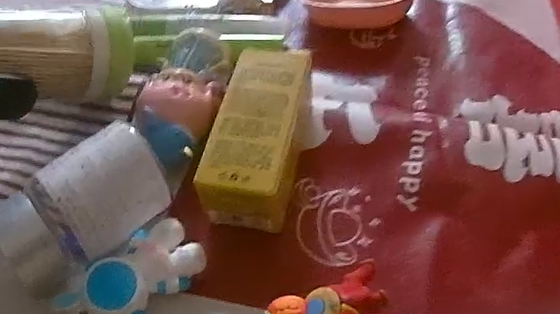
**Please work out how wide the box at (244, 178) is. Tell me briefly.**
The breadth of the box at (244, 178) is about 3 centimeters.

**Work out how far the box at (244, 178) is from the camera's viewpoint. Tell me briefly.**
The box at (244, 178) is at a depth of 20 centimeters.

